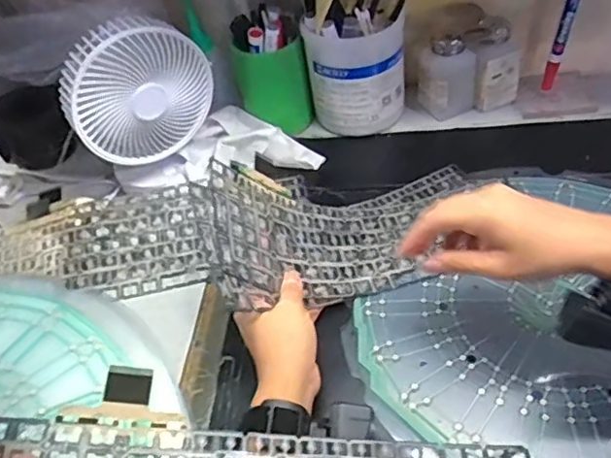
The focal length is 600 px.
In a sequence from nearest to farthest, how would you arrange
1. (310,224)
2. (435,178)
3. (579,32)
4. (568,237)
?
(568,237) < (310,224) < (435,178) < (579,32)

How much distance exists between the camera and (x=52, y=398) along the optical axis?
0.43 meters

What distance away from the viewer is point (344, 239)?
0.59 m

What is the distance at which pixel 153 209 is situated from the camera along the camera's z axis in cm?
65.0

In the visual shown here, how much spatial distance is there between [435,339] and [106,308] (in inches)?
10.92

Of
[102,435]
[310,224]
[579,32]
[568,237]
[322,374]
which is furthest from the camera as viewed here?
[579,32]

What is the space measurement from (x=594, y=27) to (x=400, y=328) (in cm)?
49.2

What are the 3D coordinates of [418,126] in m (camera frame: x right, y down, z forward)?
(0.141, -0.128, 0.739)

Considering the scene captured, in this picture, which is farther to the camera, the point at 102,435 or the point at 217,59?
the point at 217,59

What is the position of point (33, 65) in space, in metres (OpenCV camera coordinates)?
(-0.303, -0.183, 0.684)

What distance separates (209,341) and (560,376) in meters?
0.31

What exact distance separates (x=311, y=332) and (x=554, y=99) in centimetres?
45.8

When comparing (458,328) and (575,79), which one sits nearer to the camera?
(458,328)

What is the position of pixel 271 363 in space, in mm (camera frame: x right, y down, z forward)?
(-25, 100, 443)

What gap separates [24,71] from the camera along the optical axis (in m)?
0.68

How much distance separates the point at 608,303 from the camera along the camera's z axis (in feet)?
1.25

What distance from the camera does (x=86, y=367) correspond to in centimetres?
44.5

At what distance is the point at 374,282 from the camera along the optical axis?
0.57 meters

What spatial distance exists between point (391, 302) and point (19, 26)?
1.692 ft

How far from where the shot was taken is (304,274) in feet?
1.81

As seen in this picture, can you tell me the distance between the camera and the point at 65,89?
0.57 m

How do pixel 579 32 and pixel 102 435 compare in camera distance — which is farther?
pixel 579 32

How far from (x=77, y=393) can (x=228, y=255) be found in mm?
145
